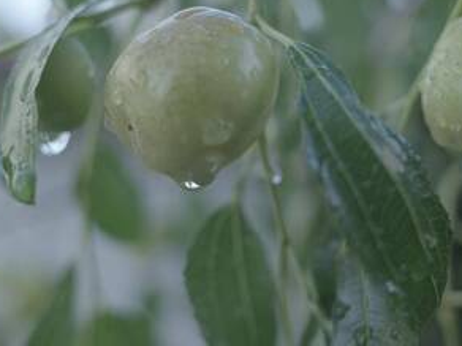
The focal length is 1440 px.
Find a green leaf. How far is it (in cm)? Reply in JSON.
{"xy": [374, 188], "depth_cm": 24.0}
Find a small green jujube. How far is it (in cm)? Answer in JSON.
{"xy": [193, 94], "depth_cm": 22.7}
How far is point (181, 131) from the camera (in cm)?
22.8
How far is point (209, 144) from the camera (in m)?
0.229
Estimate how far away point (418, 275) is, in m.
0.239
